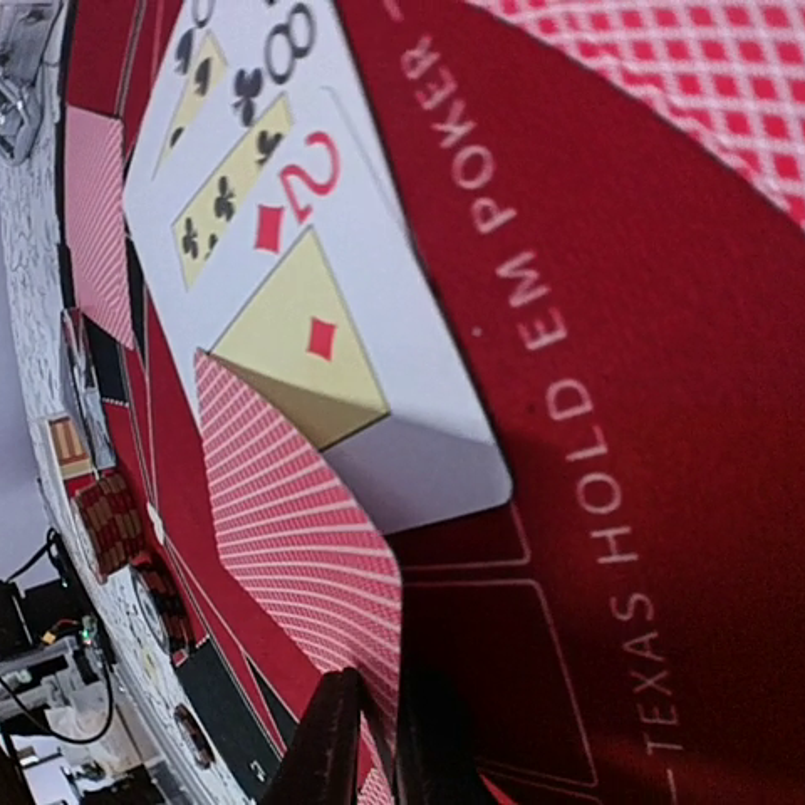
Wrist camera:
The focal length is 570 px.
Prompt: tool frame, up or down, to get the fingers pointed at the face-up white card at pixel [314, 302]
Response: up

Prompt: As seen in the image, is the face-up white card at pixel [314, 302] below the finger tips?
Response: no

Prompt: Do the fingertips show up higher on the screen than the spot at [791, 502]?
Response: no

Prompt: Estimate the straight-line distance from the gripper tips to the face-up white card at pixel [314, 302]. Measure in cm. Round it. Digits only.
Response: 7

